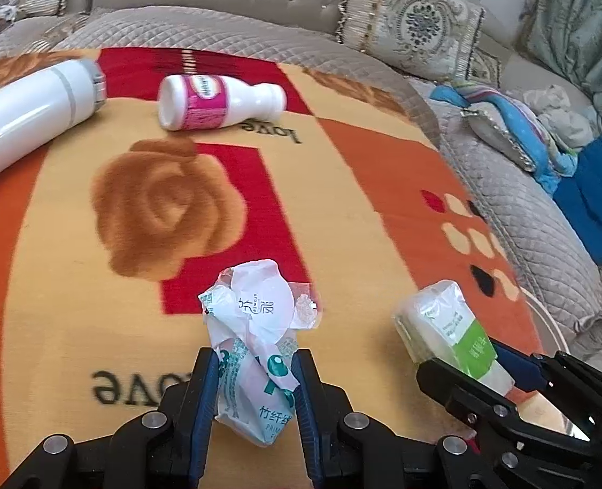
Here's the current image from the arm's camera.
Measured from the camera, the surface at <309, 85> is 16.4 inches away.
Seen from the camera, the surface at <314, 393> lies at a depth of 3.5 inches.
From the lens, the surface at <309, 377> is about 3.8 inches away.
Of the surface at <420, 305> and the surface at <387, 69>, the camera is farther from the surface at <387, 69>.
